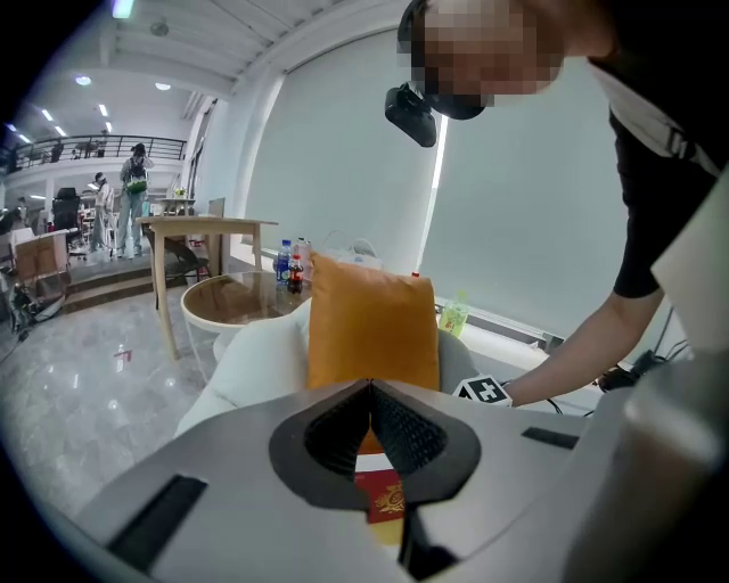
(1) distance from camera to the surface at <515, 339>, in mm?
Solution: roughly 702mm
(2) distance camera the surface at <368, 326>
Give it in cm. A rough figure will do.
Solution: roughly 36cm
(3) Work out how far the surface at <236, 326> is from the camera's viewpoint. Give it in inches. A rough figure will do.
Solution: roughly 14in
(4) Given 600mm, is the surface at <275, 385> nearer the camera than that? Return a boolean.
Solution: true
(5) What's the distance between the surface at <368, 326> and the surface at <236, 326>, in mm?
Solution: roughly 320mm
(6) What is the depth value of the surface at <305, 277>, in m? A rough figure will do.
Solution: roughly 0.99m
